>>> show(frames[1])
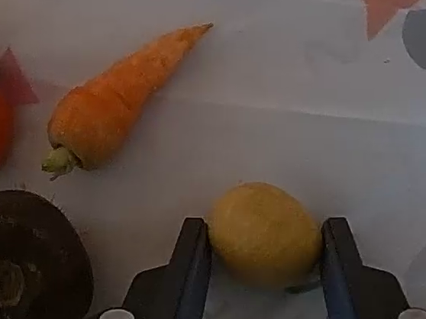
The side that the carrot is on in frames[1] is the left.
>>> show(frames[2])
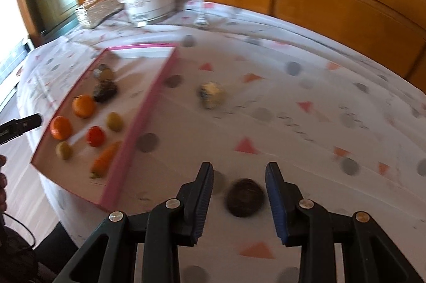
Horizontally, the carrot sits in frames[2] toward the left.
